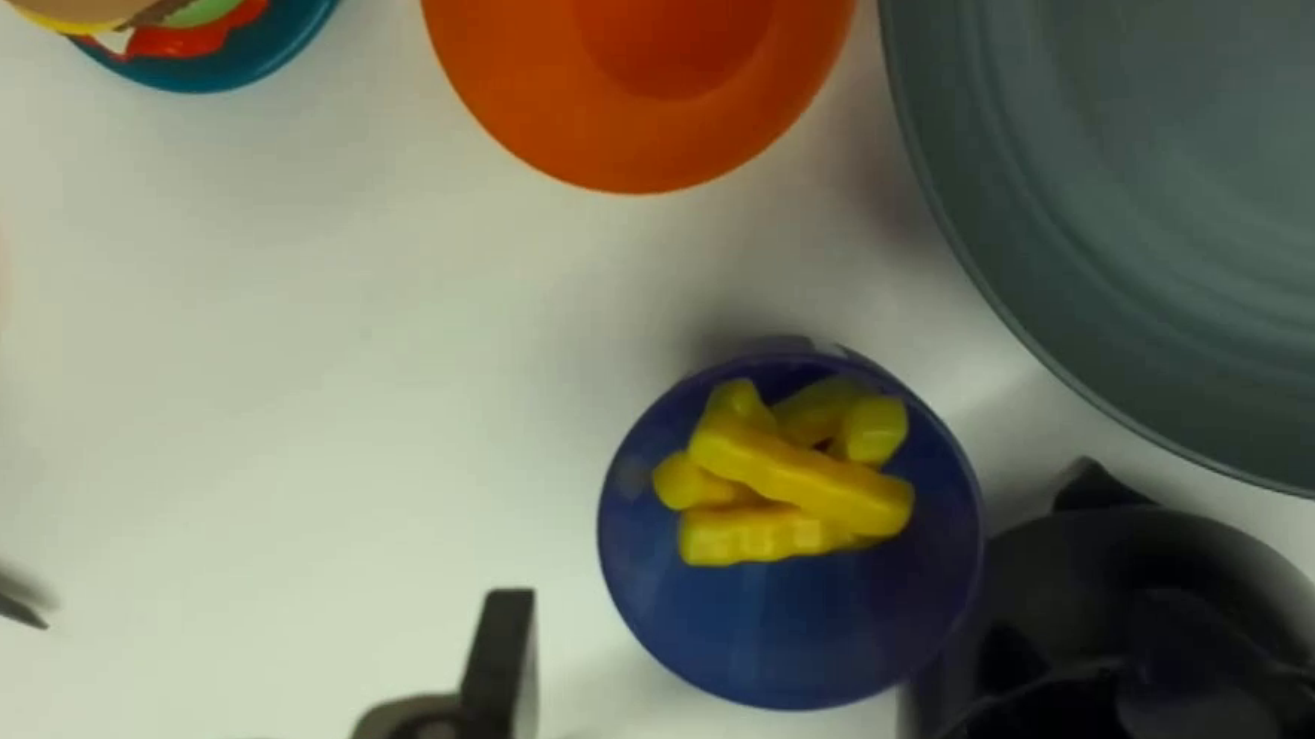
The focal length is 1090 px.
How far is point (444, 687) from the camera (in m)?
0.340
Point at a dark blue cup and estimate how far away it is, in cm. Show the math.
Position in the image: (781, 631)
Edges: (661, 664), (923, 402)
Size in the image = sqrt((923 - 661)^2 + (664 - 402)^2) = 371 px
True size: about 8.3 cm
Depth = focal length * true size / size in the image = 1090 * 8.3 / 371 = 24.4 cm
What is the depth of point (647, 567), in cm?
25.4
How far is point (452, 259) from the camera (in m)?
0.291
